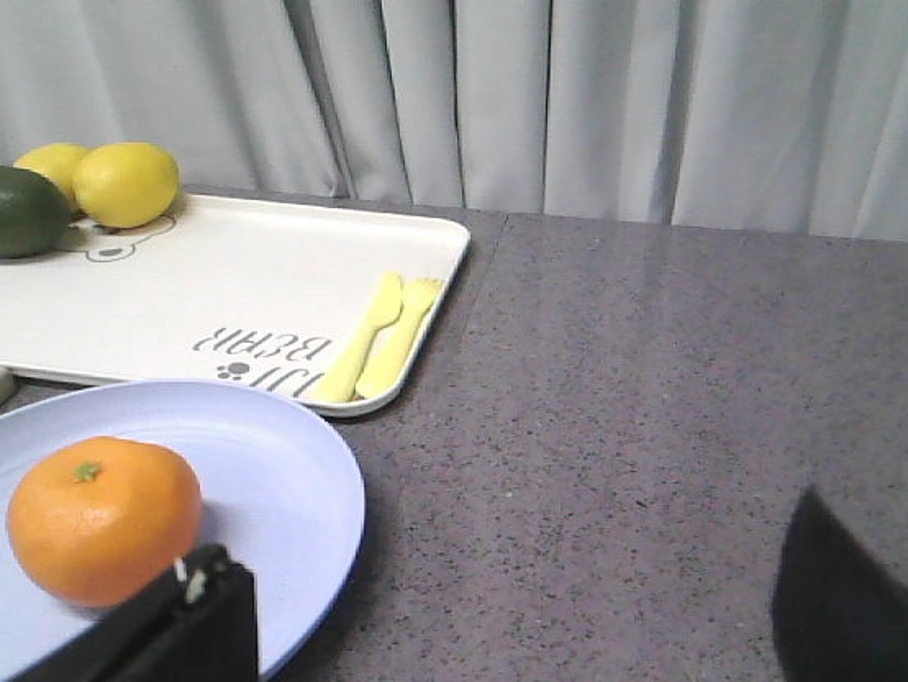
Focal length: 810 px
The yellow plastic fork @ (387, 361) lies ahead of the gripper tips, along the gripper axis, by 0.373 m.
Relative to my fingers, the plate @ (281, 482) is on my left.
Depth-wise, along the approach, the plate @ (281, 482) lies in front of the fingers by 0.268 m.
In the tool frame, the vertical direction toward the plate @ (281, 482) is down.
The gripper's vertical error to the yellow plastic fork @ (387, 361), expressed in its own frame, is 0.097 m down.
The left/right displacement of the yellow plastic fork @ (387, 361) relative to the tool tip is 0.071 m left.
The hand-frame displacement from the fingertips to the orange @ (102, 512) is 0.159 m left, 0.094 m down and 0.184 m forward.
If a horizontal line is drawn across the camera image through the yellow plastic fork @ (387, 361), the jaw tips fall below it.
